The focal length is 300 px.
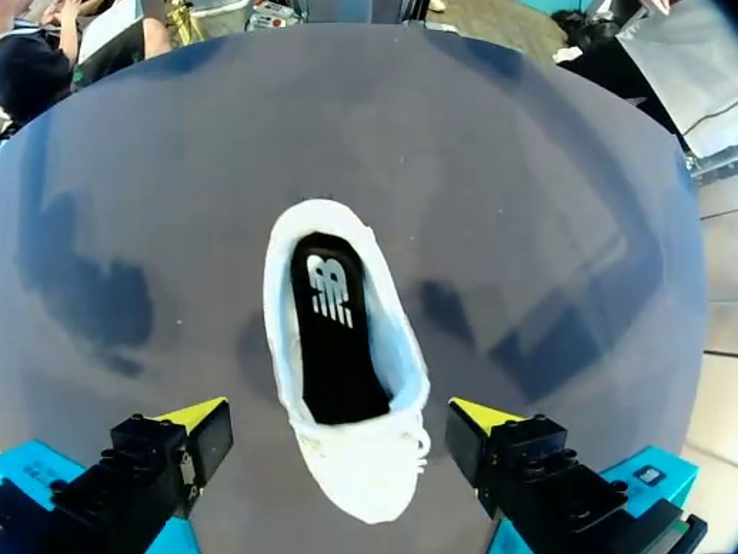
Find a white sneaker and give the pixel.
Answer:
[371,470]

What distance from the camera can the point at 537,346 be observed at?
29.0 cm

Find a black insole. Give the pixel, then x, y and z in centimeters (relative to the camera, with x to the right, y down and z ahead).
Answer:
[331, 326], at (-2.9, 3.9, 23.4)

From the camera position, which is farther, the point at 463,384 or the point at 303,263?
the point at 463,384

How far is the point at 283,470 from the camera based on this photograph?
0.259 m

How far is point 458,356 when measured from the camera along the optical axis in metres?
0.282

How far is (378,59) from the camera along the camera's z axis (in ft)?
1.000

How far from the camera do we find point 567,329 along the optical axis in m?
0.295

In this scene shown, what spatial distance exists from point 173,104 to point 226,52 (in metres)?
0.104

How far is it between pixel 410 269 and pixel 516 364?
155mm

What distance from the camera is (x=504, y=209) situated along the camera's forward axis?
29.9 centimetres

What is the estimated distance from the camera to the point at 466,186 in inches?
11.71

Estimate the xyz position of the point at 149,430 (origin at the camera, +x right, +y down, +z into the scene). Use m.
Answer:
(-0.063, 0.045, 0.062)

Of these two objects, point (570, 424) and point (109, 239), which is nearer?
point (109, 239)

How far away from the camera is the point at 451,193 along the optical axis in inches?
11.63

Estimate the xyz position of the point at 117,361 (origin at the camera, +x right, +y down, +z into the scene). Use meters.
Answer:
(-0.290, 0.097, 0.251)

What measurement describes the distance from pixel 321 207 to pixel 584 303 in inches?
12.91

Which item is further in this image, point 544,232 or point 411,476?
point 544,232

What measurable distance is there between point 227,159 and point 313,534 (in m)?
0.439
